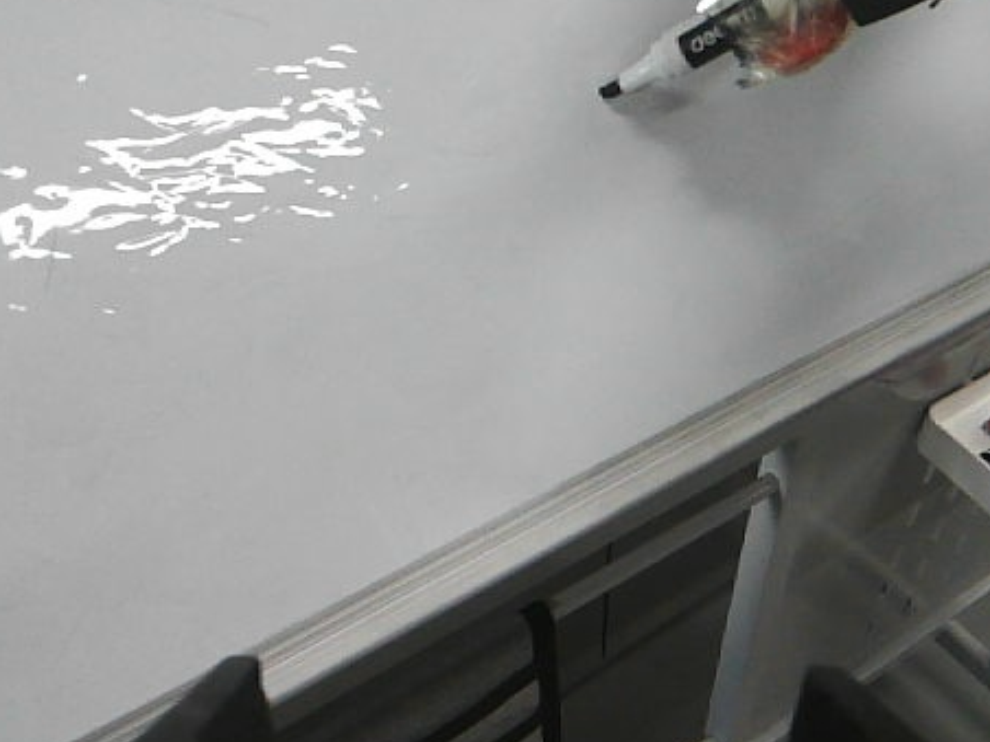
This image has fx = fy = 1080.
[INFO] board pixel: (193, 147)
